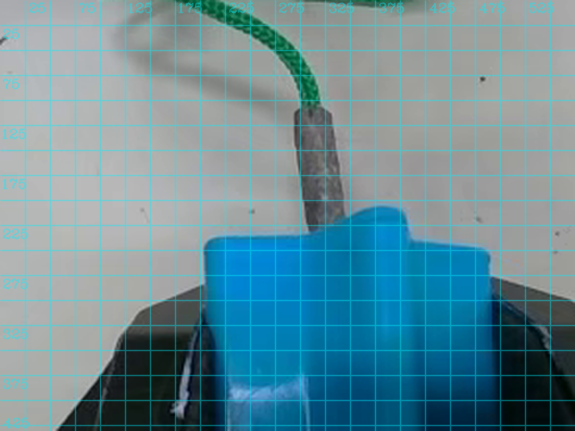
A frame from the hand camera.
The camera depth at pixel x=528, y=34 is 0.12 metres.
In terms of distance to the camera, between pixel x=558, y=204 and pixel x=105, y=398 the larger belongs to pixel x=558, y=204.
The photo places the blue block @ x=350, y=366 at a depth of 0.08 metres.
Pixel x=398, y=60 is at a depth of 0.12 metres.
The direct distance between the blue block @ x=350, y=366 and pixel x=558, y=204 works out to 0.05 metres.
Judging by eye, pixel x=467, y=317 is 0.08 metres from the camera.
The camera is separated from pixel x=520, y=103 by 0.12 metres.
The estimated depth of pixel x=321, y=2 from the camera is 0.12 metres.
